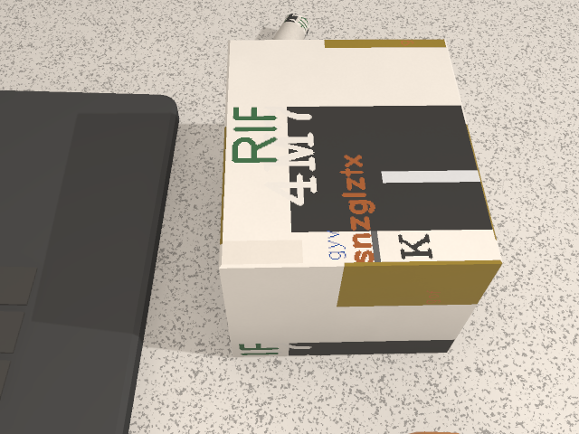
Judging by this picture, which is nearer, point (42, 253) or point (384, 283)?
point (384, 283)

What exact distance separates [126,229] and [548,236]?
181mm

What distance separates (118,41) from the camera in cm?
33.1

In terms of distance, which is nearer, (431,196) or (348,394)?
(431,196)

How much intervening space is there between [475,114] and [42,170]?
0.208 m

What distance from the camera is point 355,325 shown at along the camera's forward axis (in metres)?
0.211

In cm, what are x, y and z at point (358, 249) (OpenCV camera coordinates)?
(2.0, 0.9, 17.8)

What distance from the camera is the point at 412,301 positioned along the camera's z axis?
19.6 cm

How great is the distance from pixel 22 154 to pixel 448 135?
0.185 metres

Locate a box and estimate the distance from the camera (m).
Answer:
(349,200), 0.187 m

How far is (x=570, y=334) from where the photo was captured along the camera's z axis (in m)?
0.240

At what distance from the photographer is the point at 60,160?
269mm

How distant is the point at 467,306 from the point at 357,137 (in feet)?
0.218

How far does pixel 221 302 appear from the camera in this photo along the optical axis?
24.6cm

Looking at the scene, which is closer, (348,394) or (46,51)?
(348,394)

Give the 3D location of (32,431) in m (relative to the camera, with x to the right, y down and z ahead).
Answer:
(-0.086, 0.072, 0.205)

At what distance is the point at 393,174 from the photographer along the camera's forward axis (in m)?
0.193

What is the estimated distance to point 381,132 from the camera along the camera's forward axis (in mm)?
203
